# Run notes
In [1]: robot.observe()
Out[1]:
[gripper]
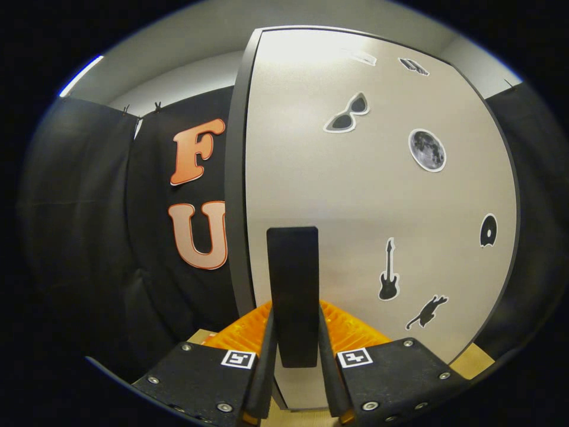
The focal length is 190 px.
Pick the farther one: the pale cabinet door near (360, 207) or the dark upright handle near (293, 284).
the pale cabinet door
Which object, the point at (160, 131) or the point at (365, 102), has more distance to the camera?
the point at (160, 131)
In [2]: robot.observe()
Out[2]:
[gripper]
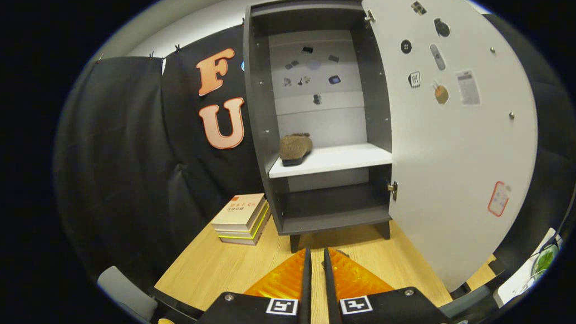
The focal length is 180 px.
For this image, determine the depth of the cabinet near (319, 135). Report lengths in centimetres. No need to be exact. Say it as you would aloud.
sixty-eight centimetres
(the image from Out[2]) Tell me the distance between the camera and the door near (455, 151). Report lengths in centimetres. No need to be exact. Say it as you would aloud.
eighteen centimetres
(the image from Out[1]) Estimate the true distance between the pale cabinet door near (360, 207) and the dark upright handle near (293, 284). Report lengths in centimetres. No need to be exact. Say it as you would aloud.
eight centimetres
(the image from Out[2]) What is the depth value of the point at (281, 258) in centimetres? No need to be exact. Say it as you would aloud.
forty-nine centimetres
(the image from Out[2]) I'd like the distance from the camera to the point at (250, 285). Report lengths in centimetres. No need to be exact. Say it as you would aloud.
thirty-nine centimetres
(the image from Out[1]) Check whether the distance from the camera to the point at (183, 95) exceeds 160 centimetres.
no
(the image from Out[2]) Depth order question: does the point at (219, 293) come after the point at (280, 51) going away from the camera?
no
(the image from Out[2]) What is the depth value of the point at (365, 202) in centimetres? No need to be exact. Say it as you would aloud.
fifty-five centimetres
